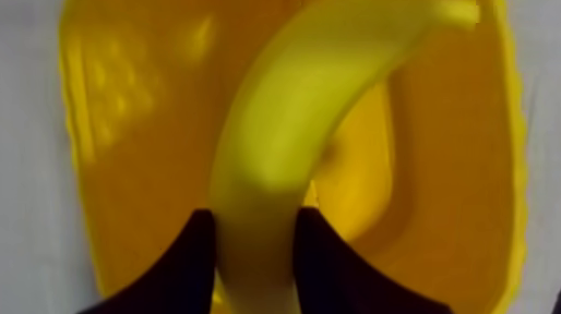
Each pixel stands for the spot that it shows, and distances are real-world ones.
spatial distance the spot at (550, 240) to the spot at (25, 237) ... 41.0 cm.
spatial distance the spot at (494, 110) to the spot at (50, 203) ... 30.6 cm.
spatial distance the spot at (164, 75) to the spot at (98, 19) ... 5.7 cm.
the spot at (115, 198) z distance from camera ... 19.5 cm.
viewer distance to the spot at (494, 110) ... 15.9 cm.
